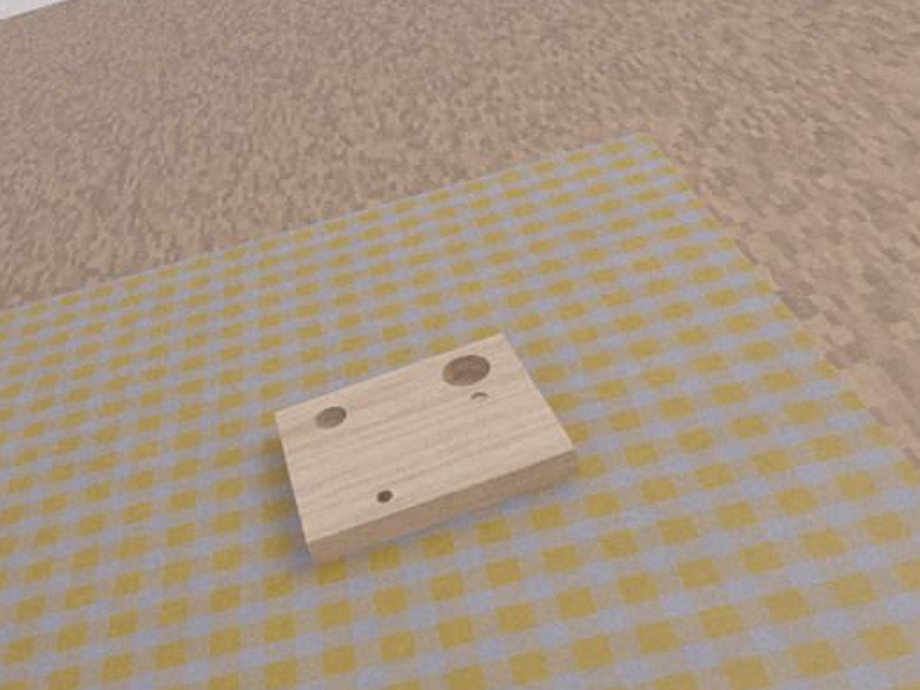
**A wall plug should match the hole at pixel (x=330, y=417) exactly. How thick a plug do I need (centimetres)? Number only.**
2.1

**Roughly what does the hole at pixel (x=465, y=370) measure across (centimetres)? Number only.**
3.1

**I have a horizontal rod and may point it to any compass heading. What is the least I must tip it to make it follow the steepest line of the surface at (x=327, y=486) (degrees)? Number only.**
0

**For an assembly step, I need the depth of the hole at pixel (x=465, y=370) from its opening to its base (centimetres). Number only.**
1.5

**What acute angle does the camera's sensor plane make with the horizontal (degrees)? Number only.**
55

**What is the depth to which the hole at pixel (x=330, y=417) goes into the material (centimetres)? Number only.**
1.0

